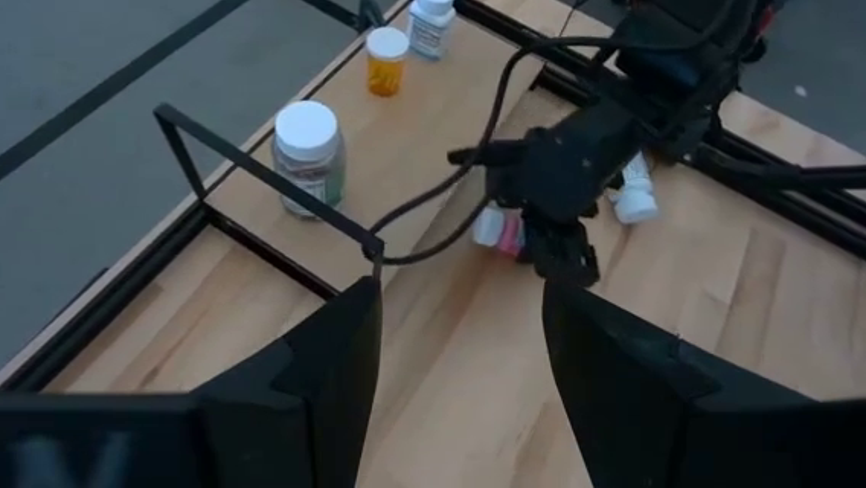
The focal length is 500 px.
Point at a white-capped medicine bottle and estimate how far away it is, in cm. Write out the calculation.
Location: (432, 6)
Edges: (409, 12), (450, 24)
Size in pixels = √((450 - 409)² + (24 - 12)²) = 43 px
Real size ≈ 4.9 cm
Depth = focal length × real size / size in pixels = 500 × 4.9 / 43 = 57.0 cm
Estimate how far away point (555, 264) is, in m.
0.410
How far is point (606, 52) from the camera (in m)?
0.356
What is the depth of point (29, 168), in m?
1.418
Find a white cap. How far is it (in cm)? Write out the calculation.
Location: (307, 127)
Edges: (275, 131), (337, 131)
Size in pixels = 337 - 275 = 62 px
Real size ≈ 4.9 cm
Depth = focal length × real size / size in pixels = 500 × 4.9 / 62 = 39.5 cm
